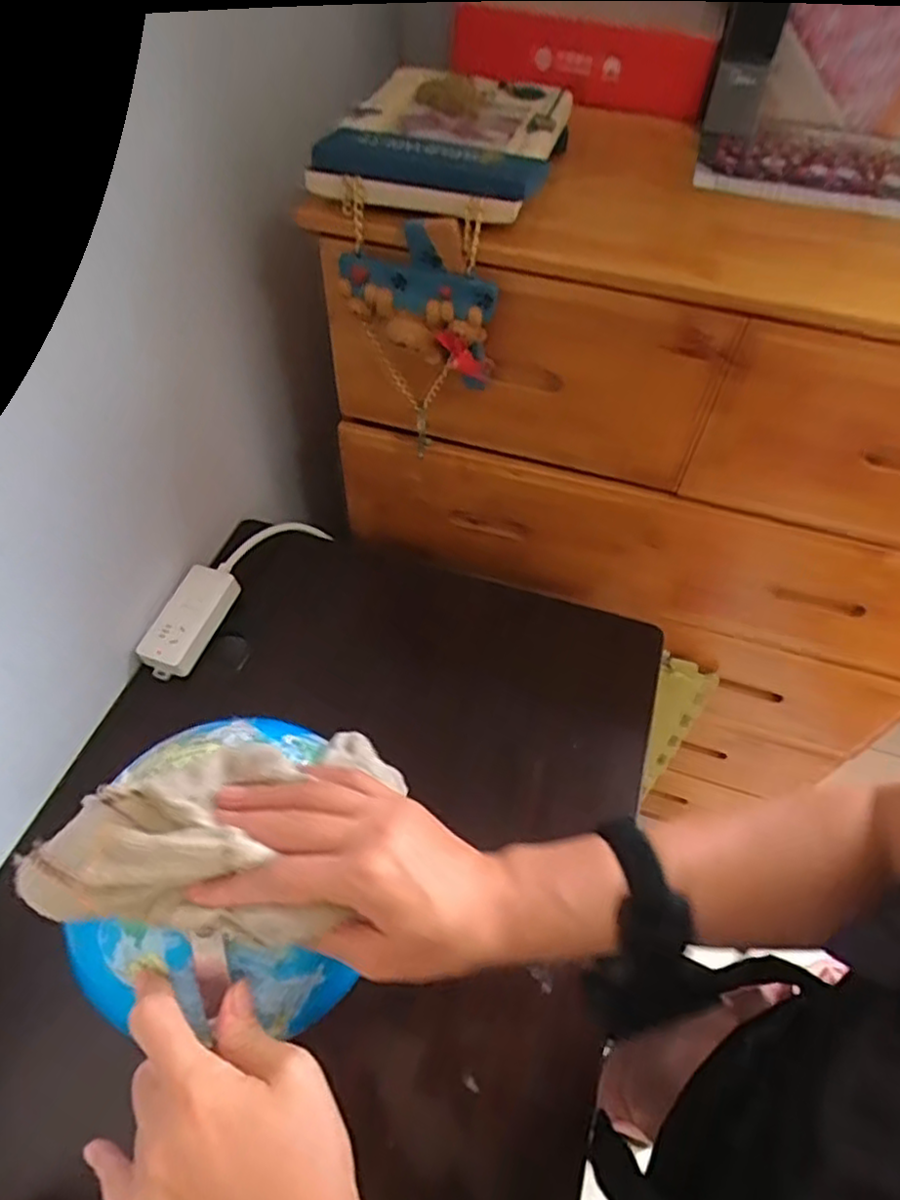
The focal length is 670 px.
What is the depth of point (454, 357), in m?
0.607
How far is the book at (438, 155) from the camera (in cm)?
59.9
